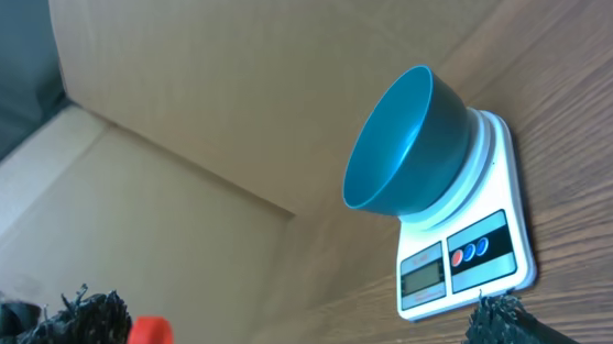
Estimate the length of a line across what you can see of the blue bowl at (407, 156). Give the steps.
Physical size ≈ 13.8 cm
Edges: (376, 212), (446, 84)
Size in the image = √((446 - 376)² + (212 - 84)²) = 146 px
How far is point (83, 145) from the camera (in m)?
0.985
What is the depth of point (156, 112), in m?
0.939
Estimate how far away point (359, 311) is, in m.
0.485
